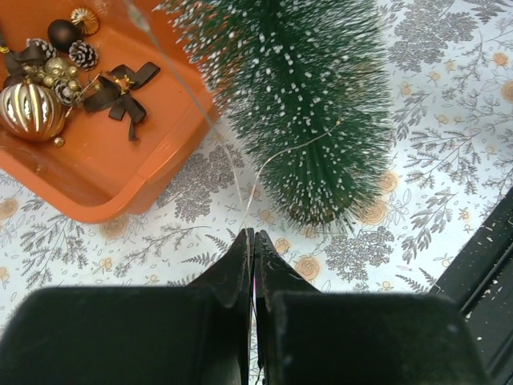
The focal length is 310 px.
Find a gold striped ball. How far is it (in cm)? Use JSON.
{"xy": [32, 108], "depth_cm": 39.4}
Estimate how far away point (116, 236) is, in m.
0.403
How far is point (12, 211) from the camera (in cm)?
42.8
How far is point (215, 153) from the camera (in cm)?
42.6
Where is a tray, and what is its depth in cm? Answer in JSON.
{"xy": [120, 172], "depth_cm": 42.4}
